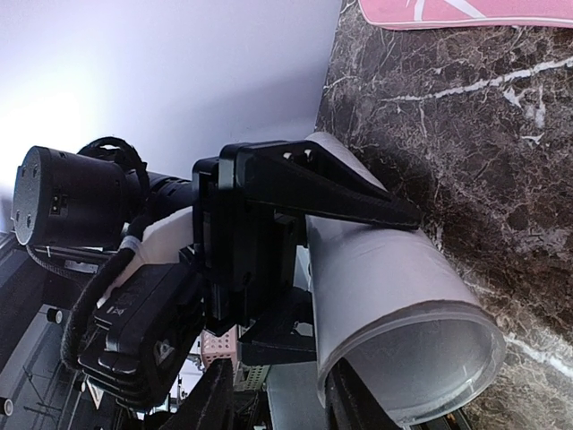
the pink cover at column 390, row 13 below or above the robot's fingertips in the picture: above
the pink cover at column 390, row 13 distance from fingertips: 15 in
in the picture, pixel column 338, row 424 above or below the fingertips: below
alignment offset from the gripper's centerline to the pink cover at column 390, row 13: 5 in right, 7 in up
